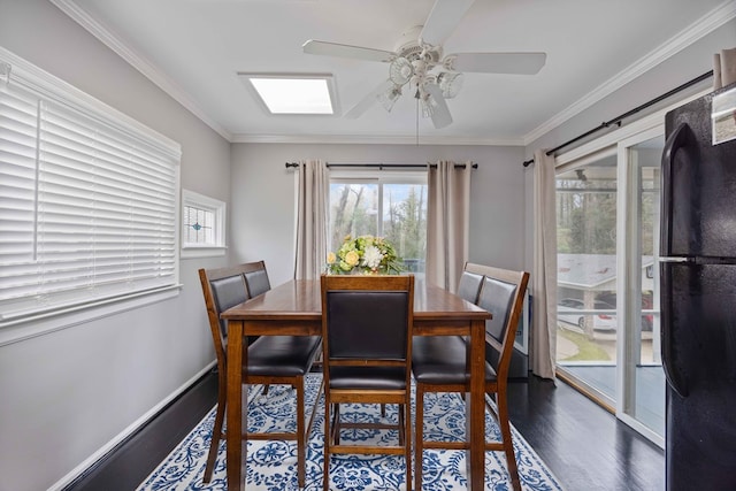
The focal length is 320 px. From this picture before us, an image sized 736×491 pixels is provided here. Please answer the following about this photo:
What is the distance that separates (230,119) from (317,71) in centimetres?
132

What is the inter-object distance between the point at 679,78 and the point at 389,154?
7.73ft

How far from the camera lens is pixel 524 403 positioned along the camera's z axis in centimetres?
249

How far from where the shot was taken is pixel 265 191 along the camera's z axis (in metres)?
3.59

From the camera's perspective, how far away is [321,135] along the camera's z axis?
351cm

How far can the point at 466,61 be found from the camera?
5.15 ft

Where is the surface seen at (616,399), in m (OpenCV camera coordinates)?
(1.82, 1.13, 2.30)

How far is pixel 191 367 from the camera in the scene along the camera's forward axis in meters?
2.73

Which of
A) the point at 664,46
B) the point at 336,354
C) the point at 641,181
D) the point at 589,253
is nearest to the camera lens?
the point at 336,354

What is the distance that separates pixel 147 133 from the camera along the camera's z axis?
2.15 metres

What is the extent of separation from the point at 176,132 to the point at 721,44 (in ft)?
11.5

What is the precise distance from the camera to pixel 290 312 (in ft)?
4.80

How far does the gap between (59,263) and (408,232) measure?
9.48ft

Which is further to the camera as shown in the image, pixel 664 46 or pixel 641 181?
pixel 641 181

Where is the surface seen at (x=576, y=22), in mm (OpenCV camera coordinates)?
(1130, -1208, 1707)

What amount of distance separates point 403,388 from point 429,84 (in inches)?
62.5

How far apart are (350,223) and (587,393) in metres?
2.73

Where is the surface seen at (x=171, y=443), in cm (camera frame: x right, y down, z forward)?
(-121, 122, 194)

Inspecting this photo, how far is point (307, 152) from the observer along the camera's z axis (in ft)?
11.8

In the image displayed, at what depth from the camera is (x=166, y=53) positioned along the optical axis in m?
2.04

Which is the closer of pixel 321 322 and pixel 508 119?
pixel 321 322

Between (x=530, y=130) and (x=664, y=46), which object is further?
(x=530, y=130)

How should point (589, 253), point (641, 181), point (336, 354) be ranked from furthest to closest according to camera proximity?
1. point (589, 253)
2. point (641, 181)
3. point (336, 354)
